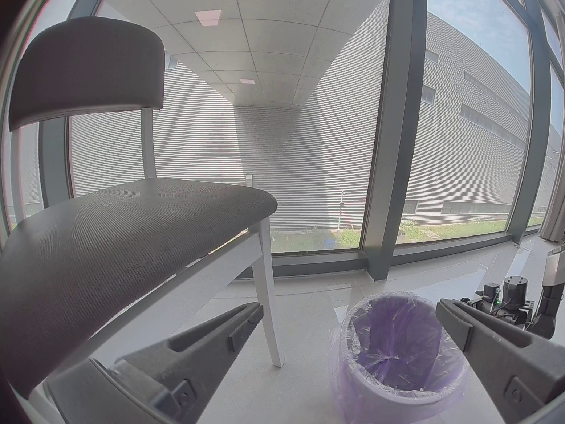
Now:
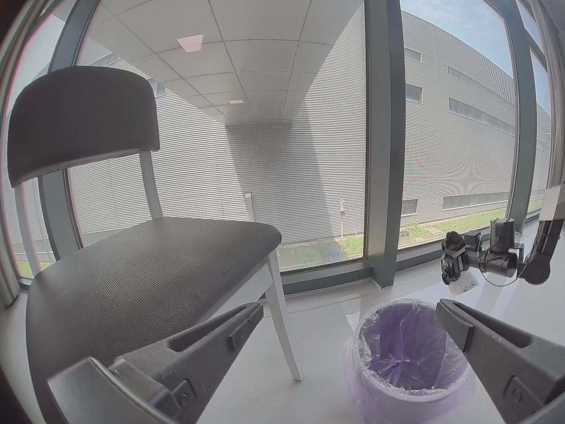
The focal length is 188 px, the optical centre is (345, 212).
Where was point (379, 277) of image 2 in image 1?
[373, 270]
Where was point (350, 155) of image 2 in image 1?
[356, 149]
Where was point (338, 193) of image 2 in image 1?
[339, 185]
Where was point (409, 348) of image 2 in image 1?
[399, 345]
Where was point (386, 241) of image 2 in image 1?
[384, 235]
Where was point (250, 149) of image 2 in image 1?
[257, 129]
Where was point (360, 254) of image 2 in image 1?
[355, 246]
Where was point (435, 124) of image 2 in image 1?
[444, 127]
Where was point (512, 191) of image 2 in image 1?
[514, 205]
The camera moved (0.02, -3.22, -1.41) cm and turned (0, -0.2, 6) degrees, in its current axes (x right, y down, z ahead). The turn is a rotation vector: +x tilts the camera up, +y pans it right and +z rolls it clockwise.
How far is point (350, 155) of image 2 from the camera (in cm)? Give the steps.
Match in image 1: (356, 149)
Lens distortion: small
Without the rotation = (356, 149) rotated by (0, 0.2, -6) degrees = (350, 148)
Shift in y = 148 - 155 = -7 px, too small to triangulate
Estimated depth ≈ 75.1 cm
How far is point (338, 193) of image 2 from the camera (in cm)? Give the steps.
Match in image 1: (339, 185)
Lens distortion: small
Without the rotation = (339, 185) rotated by (0, 0.2, -6) degrees = (337, 186)
Shift in y = 186 - 193 = -7 px, too small to triangulate
Estimated depth ≈ 77.7 cm
